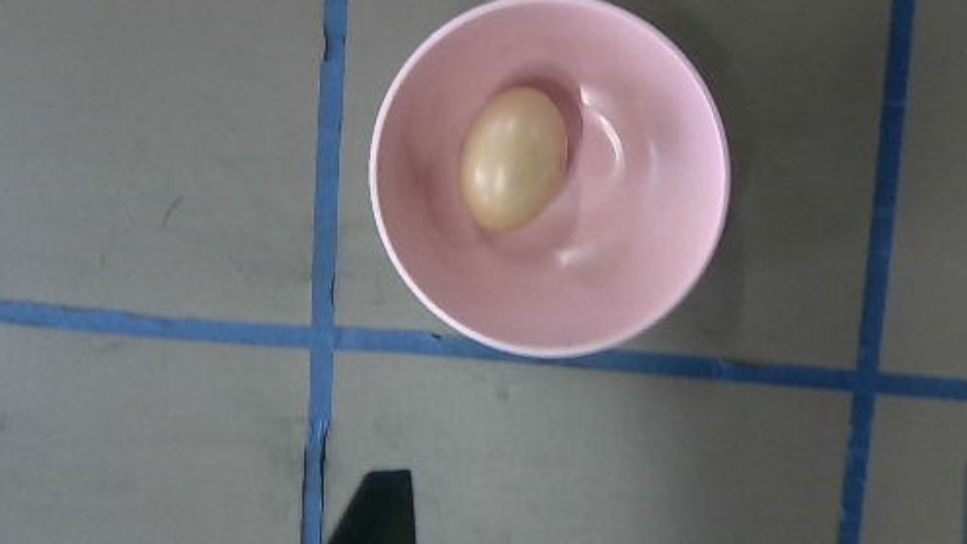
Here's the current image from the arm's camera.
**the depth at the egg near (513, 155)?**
about 35.8 centimetres

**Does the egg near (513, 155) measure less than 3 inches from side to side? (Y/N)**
Y

